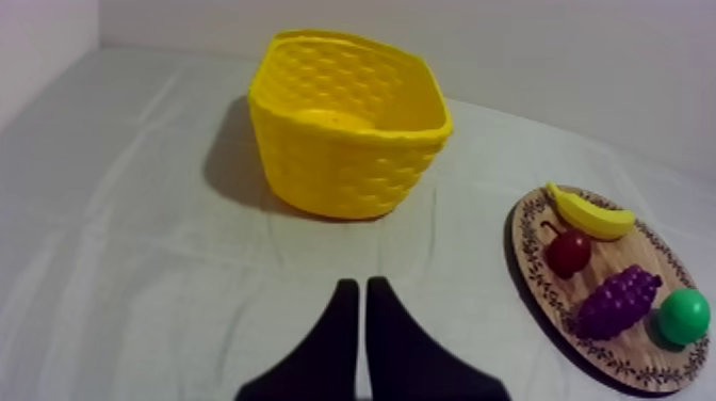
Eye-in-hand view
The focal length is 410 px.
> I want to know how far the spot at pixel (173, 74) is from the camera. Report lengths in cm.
It's roughly 57.3 centimeters from the lens.
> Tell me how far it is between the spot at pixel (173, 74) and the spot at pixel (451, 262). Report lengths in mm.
About 492 millimeters, straight-line.
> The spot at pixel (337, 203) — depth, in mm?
Its depth is about 388 millimeters.
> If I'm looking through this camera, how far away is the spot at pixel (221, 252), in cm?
Roughly 35.0 centimeters from the viewpoint.
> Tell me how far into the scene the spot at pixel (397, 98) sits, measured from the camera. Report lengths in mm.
Close to 525 millimeters.
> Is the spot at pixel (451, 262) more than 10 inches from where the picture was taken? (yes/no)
yes
